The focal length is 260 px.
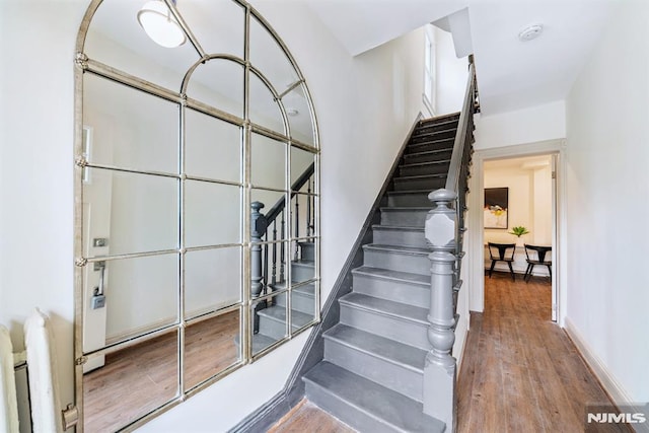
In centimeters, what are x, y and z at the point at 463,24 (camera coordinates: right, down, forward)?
(126, -173, 235)

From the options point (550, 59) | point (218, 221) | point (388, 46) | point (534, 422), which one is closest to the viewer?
point (218, 221)

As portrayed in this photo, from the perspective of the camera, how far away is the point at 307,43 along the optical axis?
169 centimetres

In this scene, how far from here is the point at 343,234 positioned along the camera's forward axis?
207cm

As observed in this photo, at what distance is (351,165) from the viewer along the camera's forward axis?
215 centimetres

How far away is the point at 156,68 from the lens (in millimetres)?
1037

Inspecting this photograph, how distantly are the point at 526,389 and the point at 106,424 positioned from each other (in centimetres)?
236

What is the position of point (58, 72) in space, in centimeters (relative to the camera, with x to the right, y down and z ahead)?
(-79, -43, 77)

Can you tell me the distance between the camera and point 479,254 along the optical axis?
3.30 metres

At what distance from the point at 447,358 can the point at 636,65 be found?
1.86m

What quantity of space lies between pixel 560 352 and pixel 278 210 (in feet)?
9.13

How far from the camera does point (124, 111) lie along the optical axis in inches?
39.1

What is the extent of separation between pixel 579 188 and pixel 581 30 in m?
1.30

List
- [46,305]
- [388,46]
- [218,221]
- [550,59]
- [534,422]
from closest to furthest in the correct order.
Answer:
[46,305] < [218,221] < [534,422] < [550,59] < [388,46]

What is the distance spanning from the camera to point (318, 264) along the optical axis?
1787 millimetres

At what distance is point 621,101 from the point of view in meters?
1.58

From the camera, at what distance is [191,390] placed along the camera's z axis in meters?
1.09

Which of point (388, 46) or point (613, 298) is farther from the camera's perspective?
point (388, 46)

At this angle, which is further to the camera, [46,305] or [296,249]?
[296,249]

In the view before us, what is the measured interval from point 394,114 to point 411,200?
1.09 m

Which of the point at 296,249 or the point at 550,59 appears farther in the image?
the point at 550,59

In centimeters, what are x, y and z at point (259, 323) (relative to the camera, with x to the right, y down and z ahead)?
(-36, 59, 142)

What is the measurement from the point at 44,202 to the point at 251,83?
101 cm
